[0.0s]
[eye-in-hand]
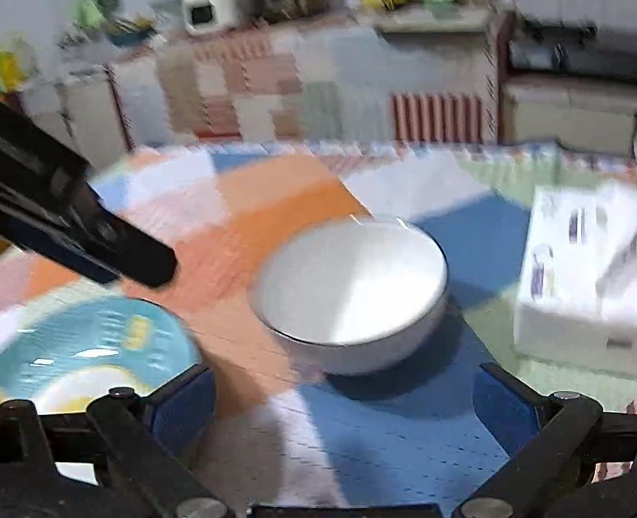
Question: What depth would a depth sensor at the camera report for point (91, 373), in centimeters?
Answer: 30.9 centimeters

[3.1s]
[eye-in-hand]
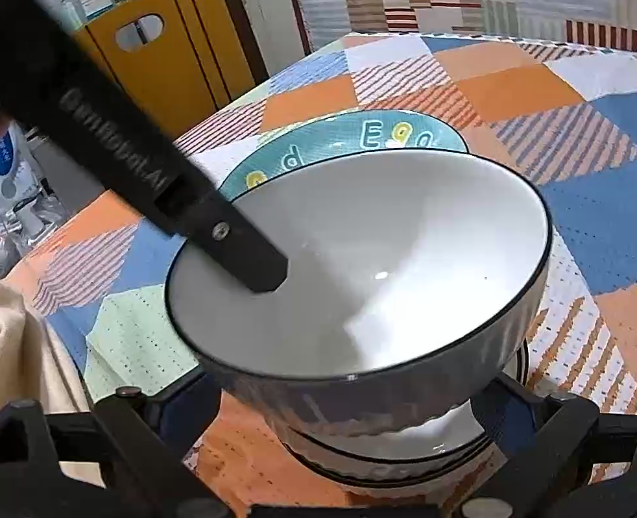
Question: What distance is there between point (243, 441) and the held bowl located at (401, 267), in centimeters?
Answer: 15.3 centimeters

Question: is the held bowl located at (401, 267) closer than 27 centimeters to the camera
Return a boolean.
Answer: true

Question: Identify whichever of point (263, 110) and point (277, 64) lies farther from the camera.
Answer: point (277, 64)

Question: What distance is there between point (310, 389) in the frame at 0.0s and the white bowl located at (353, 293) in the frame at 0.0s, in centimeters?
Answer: 7.5 centimeters

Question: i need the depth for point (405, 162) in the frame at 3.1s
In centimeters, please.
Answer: 17.9 centimeters

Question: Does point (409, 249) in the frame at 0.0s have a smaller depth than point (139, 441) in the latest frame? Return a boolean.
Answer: false

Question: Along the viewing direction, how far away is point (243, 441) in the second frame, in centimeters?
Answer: 26.3 centimeters

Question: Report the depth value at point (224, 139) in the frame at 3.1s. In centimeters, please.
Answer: 60.0 centimeters

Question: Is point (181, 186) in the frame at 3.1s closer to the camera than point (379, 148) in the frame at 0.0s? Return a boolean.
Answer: true

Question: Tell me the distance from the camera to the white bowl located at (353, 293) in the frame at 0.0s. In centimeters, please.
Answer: 33.5 centimeters

